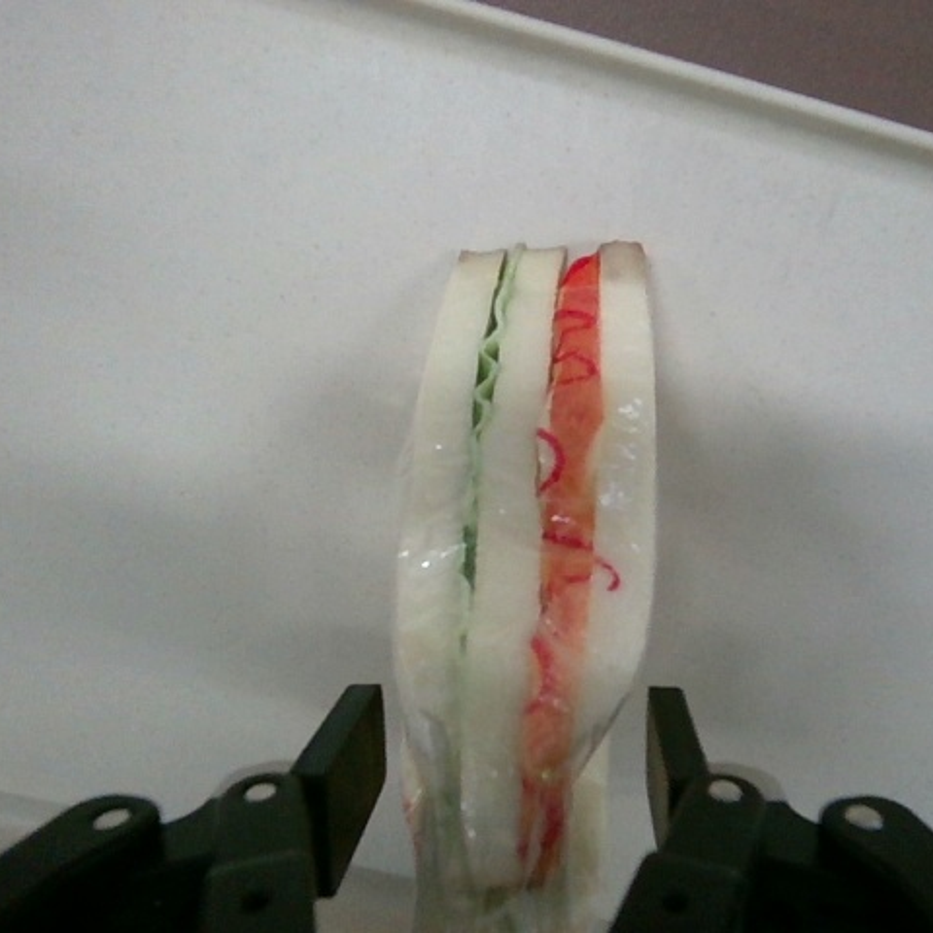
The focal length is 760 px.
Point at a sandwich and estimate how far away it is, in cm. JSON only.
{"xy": [529, 564], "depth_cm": 14.2}
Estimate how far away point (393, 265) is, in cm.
19.1
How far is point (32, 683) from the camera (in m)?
0.225
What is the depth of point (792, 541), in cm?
20.8
